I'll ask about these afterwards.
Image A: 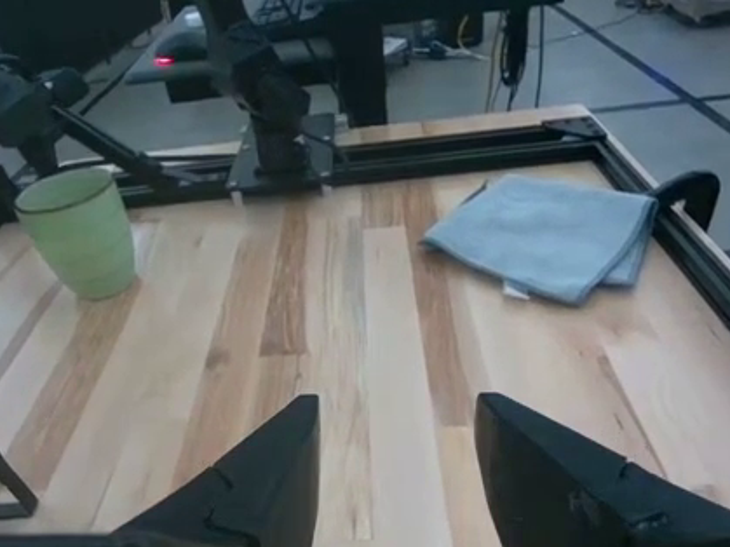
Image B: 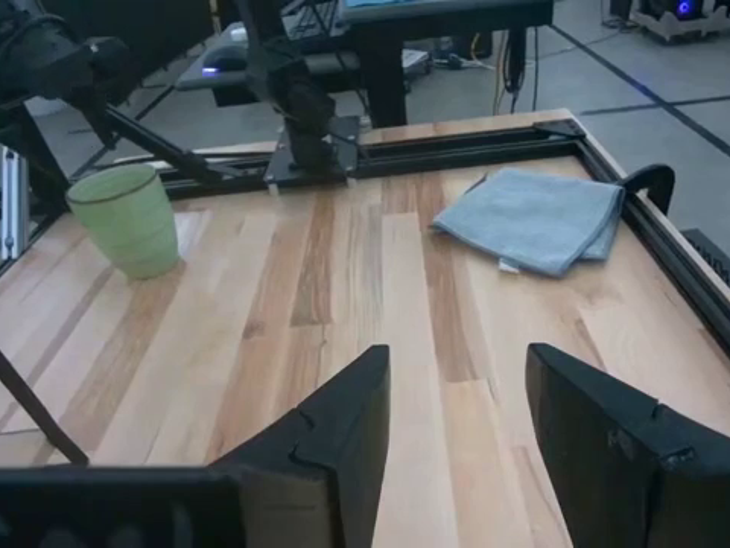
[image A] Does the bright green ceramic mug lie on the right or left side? Left.
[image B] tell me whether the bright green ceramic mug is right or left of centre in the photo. Left.
